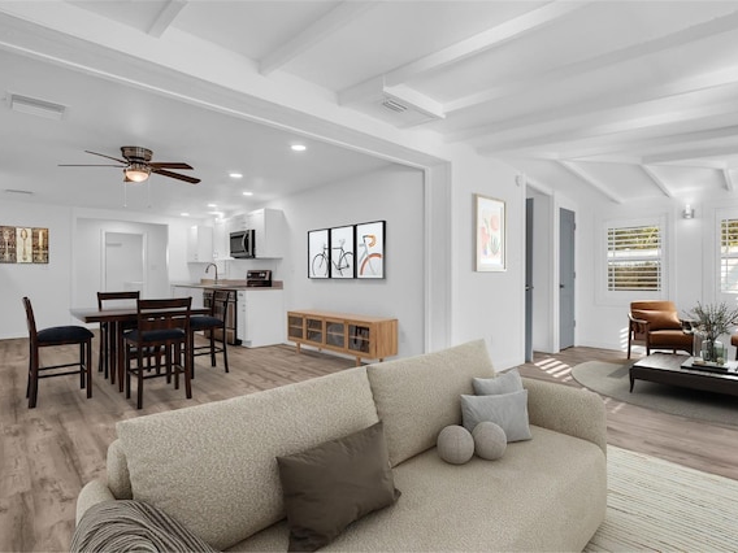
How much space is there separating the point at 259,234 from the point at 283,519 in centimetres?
595

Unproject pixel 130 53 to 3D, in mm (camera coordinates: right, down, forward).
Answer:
(-1273, -1190, 2240)

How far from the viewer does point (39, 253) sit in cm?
760

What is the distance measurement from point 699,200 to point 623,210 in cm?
96

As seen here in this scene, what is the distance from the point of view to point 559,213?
613 cm

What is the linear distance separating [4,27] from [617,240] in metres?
7.33

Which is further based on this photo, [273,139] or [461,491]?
[273,139]

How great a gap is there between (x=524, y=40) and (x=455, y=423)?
7.20 feet

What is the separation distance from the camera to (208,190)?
636 centimetres

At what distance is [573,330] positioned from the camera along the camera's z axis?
6611 mm

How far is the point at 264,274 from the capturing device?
7.24 m

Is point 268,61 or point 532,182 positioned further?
point 532,182

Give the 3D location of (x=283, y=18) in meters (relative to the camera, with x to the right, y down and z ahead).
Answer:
(-0.46, -1.40, 2.26)

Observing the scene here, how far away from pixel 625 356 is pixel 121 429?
6.37 meters

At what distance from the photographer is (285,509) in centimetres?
129

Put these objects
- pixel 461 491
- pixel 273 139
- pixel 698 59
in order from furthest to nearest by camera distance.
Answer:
pixel 273 139, pixel 698 59, pixel 461 491

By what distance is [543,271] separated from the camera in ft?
20.0

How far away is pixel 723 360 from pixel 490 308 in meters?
2.14

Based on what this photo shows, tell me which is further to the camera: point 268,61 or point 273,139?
point 273,139

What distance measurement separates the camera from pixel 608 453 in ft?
8.67

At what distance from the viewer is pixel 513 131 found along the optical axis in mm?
3925

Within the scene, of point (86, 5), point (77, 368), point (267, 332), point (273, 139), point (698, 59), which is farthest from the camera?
point (267, 332)

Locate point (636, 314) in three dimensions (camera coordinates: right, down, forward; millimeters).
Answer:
(3571, 513, 5452)
